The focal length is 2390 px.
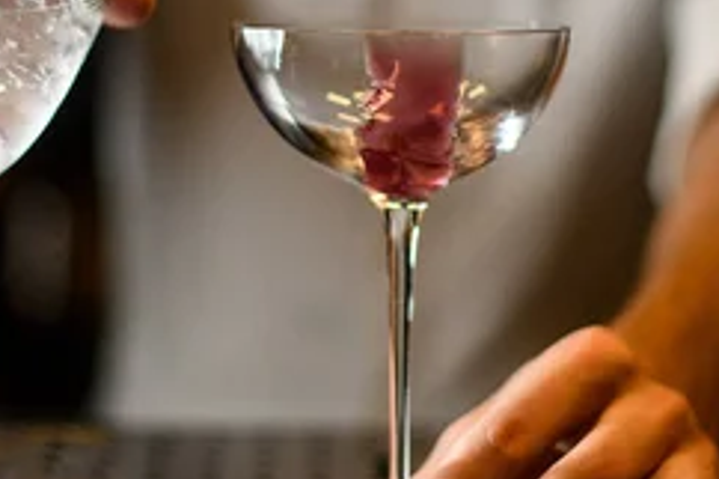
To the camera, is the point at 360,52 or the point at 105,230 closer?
the point at 360,52

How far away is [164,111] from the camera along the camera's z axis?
200 cm

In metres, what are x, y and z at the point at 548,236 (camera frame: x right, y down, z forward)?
(0.16, 0.00, 1.98)

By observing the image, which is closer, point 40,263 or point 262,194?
point 262,194

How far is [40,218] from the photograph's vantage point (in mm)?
2885

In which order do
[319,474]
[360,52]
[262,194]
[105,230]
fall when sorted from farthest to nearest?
[105,230] > [262,194] > [319,474] > [360,52]

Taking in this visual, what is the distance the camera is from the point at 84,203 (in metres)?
2.88

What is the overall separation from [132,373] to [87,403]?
72cm

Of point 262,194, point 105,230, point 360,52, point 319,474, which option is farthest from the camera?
point 105,230

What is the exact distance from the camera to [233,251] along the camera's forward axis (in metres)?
2.01

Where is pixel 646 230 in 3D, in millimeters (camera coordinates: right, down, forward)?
(242, -8, 2021)

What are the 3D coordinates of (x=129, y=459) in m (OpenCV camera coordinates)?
(-0.13, 0.12, 1.31)

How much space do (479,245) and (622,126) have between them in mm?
156

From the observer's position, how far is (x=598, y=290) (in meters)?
2.01

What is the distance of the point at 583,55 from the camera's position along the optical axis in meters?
1.99

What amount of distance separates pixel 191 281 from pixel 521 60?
3.57 ft

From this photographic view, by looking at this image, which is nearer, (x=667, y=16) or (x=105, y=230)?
(x=667, y=16)

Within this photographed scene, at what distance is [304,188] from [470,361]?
20 centimetres

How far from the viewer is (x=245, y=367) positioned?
80.5 inches

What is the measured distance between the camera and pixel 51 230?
2885 mm

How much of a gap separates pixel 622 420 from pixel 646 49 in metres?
1.03

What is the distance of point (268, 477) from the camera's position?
4.15ft

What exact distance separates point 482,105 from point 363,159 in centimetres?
6
